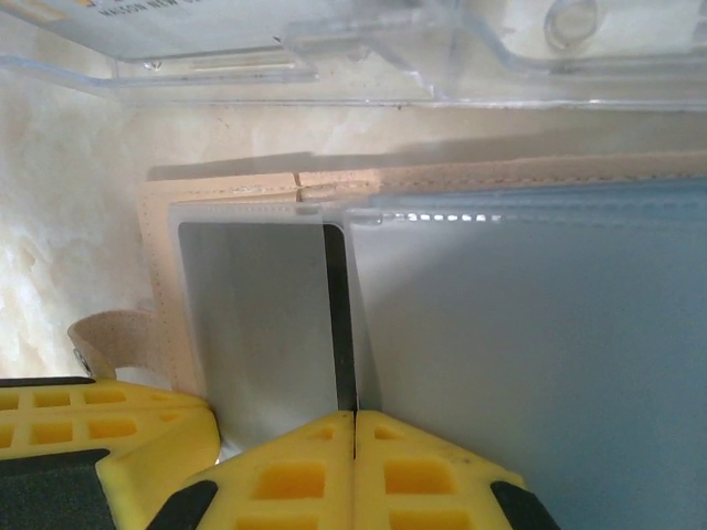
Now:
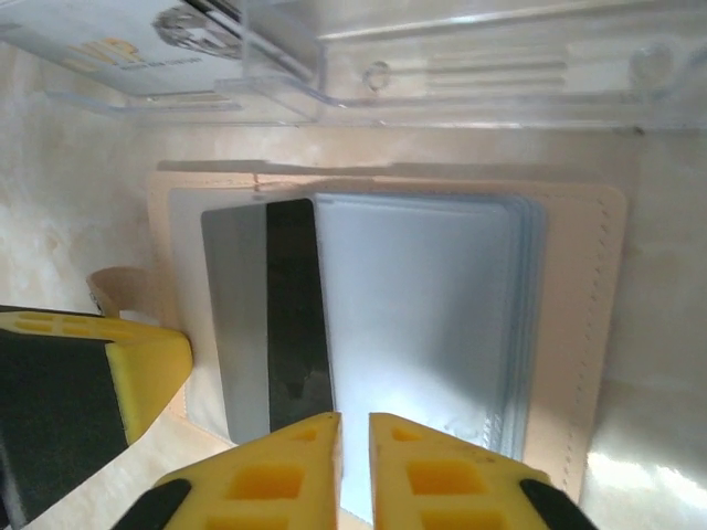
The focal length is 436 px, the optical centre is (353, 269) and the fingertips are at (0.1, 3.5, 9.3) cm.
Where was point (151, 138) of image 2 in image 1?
[154, 123]
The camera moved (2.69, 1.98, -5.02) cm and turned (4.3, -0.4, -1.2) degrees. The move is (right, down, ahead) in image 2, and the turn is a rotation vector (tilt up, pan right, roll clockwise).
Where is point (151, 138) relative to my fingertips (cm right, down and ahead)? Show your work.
In image 1: (154, 123)
Lens distortion: small
Corrected for the turn = (154, 123) rotated by (-4.3, 0.4, 1.2) degrees = (165, 155)
Parallax in y = 155 − 138 = 17 px
Pixels from centre = 155 − 269 = -114 px
Depth = (focal length × move down − pixels from centre × move ahead) ÷ parallax = (436 × 1.98 − (-114) × (-5.02)) ÷ 17 = (863.28 − 572.28) ÷ 17 = 291 ÷ 17 = 17.1 cm
Right of the camera = (x − centre x) × depth ÷ focal length = (151 − 353) × 17.1 ÷ 436 = -7.9 cm
Down from the camera = (y − centre y) × depth ÷ focal length = (138 − 269) × 17.1 ÷ 436 = -5.1 cm
From the fingertips = (right, down, depth) − fingertips = (-7.9, -5.1, 17.1) − (0.1, 3.5, 9.3) = (-8.0, -8.6, 7.8) cm
Between the fingers? no
